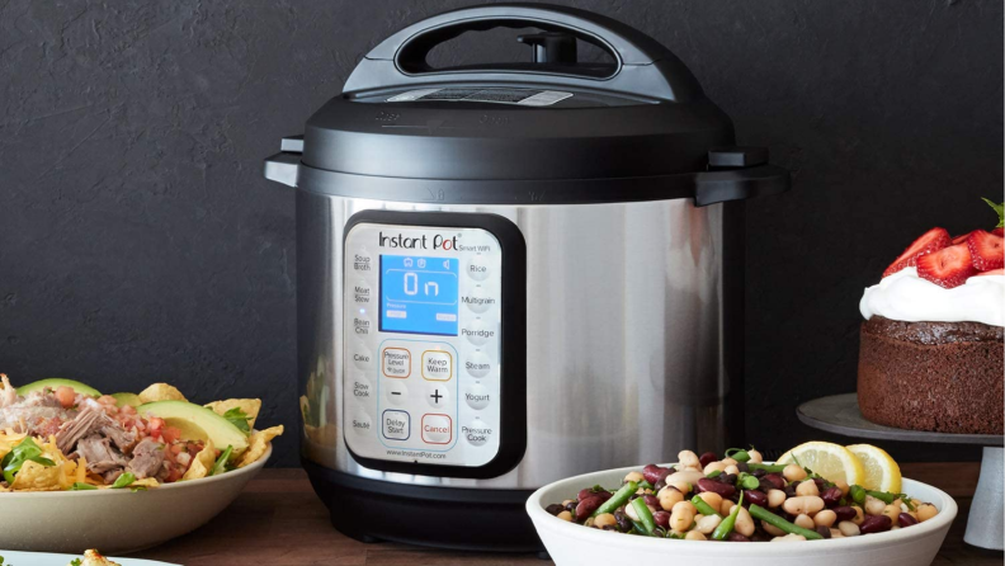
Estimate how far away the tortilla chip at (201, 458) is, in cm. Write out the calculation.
Edges: (210, 441), (186, 481)
Real size: about 2.6 cm
Apparent size = sqrt((210 - 186)^2 + (481 - 441)^2) = 47 px
Focal length: about 2600 px
Depth = focal length * real size / apparent size = 2600 * 2.6 / 47 = 143.8 cm
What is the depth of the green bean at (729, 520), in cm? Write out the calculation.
Edges: (743, 493), (711, 538)
Real size: about 2.8 cm
Apparent size = sqrt((743 - 711)^2 + (538 - 493)^2) = 55 px
Depth = focal length * real size / apparent size = 2600 * 2.8 / 55 = 132.4 cm
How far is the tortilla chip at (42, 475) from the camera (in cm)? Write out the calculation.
Edges: (9, 485), (68, 484)
Real size: about 3.1 cm
Apparent size = sqrt((68 - 9)^2 + (485 - 484)^2) = 59 px
Depth = focal length * real size / apparent size = 2600 * 3.1 / 59 = 136.6 cm
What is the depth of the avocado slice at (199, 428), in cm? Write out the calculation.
Edges: (139, 405), (248, 445)
Real size: about 6.7 cm
Apparent size = sqrt((248 - 139)^2 + (445 - 405)^2) = 116 px
Depth = focal length * real size / apparent size = 2600 * 6.7 / 116 = 150.2 cm
